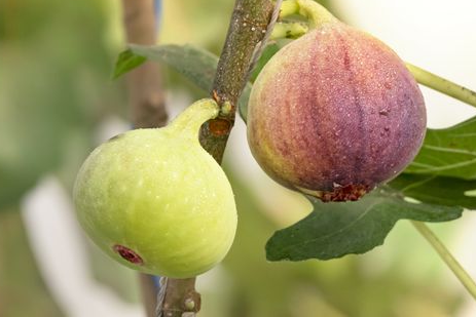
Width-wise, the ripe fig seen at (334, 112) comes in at 4.9 cm.
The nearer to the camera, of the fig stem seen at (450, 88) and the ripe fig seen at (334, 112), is the ripe fig.
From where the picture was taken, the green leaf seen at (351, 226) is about 40.5 cm away.
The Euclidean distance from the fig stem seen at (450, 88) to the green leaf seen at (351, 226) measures 5.3 cm.
